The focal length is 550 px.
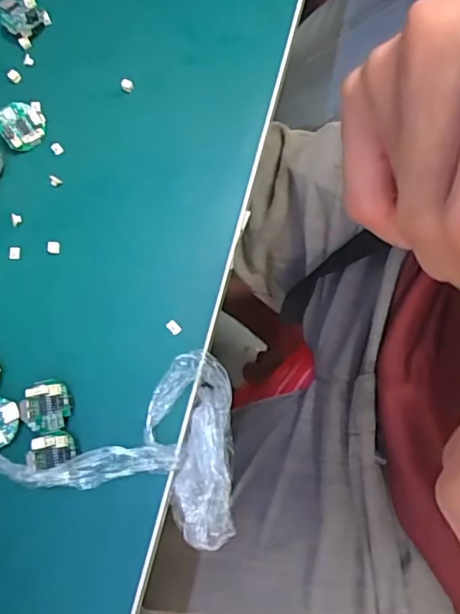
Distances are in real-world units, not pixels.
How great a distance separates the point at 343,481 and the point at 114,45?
321mm

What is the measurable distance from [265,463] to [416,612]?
0.141 m

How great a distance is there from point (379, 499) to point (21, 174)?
30.4cm

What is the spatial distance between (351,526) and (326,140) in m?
0.300

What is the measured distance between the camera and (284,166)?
46.0 cm

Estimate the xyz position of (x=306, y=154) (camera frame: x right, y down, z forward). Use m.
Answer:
(0.064, -0.128, 0.456)

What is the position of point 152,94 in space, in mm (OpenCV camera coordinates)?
(-43, -117, 299)

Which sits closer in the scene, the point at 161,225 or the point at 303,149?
the point at 161,225

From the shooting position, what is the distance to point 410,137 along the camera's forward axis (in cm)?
14.3

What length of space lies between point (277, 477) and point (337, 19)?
18.35 inches

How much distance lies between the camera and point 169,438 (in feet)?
0.857

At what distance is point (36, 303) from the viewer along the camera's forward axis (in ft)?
0.913

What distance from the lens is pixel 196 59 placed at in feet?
1.001

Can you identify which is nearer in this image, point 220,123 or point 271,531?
point 220,123

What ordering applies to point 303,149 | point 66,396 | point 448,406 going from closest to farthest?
point 66,396 → point 448,406 → point 303,149

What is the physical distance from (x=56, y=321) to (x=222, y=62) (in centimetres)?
16.9

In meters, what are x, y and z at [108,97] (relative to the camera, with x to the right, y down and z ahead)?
(-0.067, -0.116, 0.301)

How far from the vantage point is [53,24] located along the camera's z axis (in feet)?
1.013

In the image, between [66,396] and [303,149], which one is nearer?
[66,396]

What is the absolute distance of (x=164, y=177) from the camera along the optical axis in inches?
11.48

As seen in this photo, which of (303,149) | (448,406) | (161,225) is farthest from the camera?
(303,149)

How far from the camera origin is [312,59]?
57.5cm

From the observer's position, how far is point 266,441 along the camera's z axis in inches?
17.01
